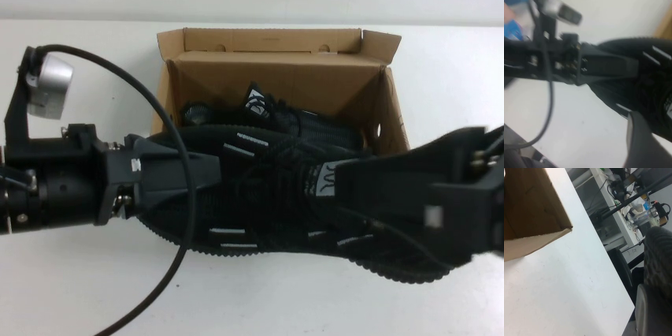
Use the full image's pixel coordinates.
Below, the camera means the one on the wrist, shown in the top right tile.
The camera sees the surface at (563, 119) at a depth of 24.2 inches.
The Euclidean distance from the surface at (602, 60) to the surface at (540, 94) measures 19.5 inches.
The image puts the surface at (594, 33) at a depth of 28.7 inches.
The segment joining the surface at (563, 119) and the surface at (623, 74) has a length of 15.7 inches.
